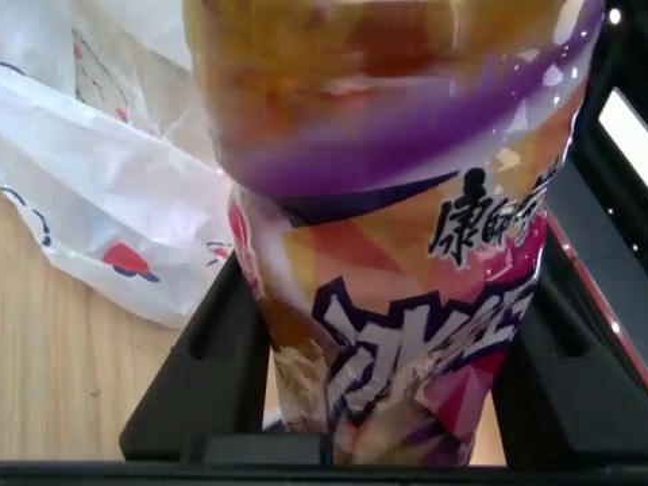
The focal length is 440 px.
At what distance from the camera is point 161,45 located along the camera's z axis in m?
0.357

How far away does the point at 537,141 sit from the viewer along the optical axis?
6.0cm

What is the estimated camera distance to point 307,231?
0.067 m

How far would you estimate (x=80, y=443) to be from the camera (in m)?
0.168

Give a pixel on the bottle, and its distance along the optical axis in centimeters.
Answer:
(409,231), 6.3 centimeters

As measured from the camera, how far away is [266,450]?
0.061m

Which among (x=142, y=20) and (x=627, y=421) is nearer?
(x=627, y=421)

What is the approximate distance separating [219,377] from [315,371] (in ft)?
0.058

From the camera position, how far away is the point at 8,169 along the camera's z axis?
0.171 m

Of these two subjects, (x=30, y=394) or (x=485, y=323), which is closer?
(x=485, y=323)

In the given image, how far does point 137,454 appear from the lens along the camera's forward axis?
65mm

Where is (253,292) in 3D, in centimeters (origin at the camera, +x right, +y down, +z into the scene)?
(-1.4, 1.0, 8.6)

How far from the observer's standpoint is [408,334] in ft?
0.236

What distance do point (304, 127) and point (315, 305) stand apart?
1.15 inches

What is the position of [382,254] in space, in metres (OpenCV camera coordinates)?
(0.009, 0.002, 0.065)

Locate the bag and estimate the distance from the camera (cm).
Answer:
(70, 176), 18.2 cm

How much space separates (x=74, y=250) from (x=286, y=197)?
0.163 m

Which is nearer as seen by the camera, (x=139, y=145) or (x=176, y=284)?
(x=139, y=145)

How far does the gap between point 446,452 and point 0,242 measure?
177 millimetres
